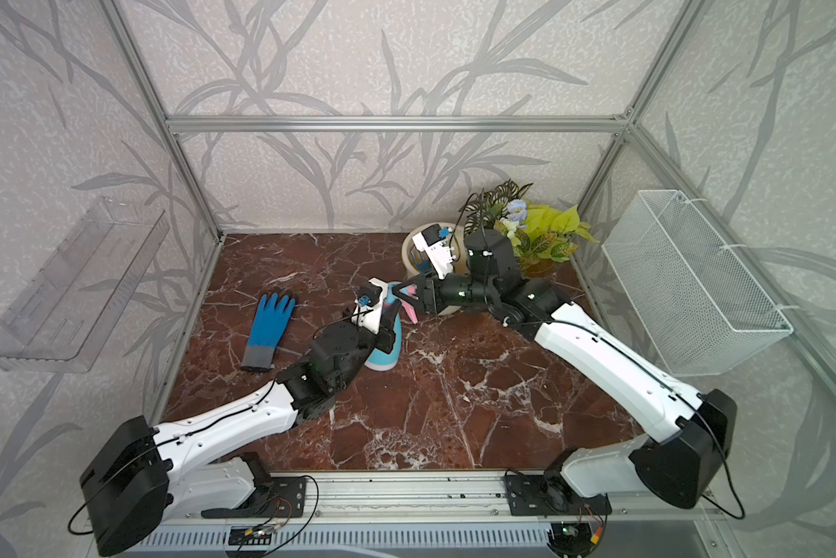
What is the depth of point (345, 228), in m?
1.271
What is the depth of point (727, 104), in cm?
72.2
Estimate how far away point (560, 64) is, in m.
0.878
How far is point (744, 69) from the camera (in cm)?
68.8
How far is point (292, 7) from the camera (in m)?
0.786
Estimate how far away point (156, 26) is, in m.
0.804
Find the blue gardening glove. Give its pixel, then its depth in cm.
(272, 316), 100.9 cm
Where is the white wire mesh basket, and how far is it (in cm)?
(704, 318), 62.2 cm
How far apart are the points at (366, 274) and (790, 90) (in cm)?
94.0
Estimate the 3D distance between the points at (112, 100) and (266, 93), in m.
0.328
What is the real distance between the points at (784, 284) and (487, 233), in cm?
51.7
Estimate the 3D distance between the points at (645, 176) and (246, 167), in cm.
107.4
